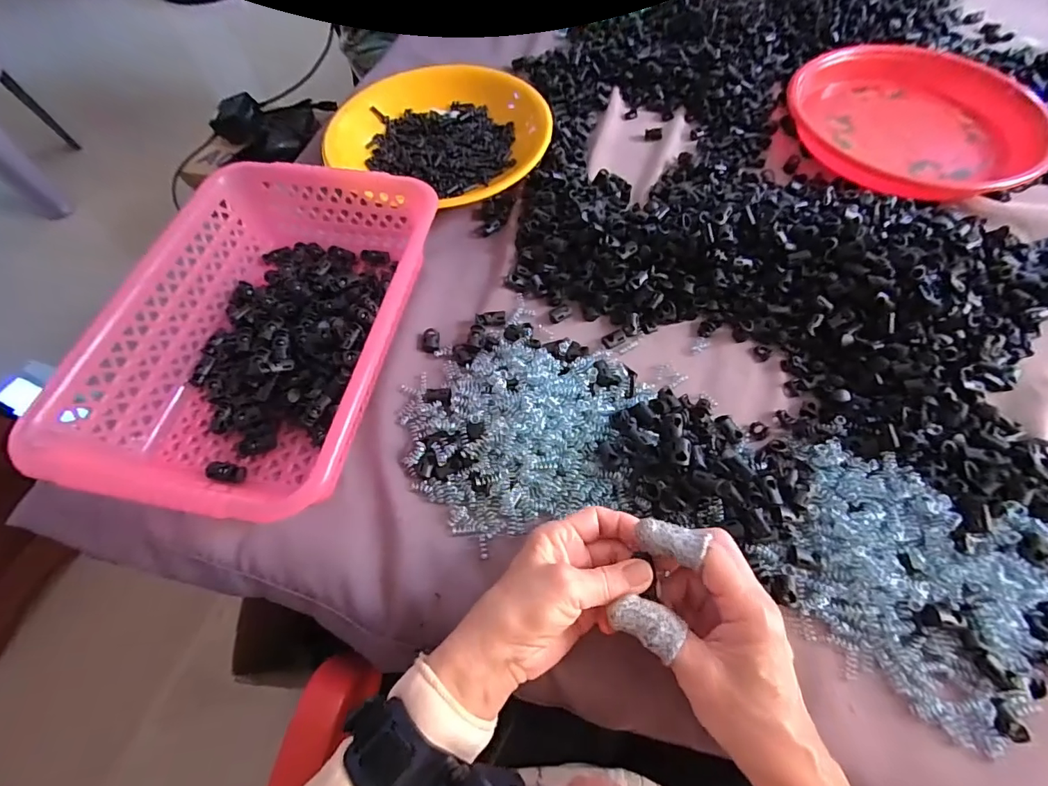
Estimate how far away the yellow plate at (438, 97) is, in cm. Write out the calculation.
Endpoints: (322, 137), (551, 135)
Physical span ~ 26.2 cm
Apparent span = sqrt((551 - 322)**2 + (137 - 135)**2) = 229 px
Focal length ~ 470 px
Distance from the camera = focal length * physical span / apparent span = 470 * 26.2 / 229 = 53.8 cm
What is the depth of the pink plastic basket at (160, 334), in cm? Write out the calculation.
Endpoints: (300, 164), (165, 508)
Physical span ~ 30.3 cm
Apparent span = sqrt((300 - 165)**2 + (508 - 164)**2) = 370 px
Distance from the camera = focal length * physical span / apparent span = 470 * 30.3 / 370 = 38.5 cm
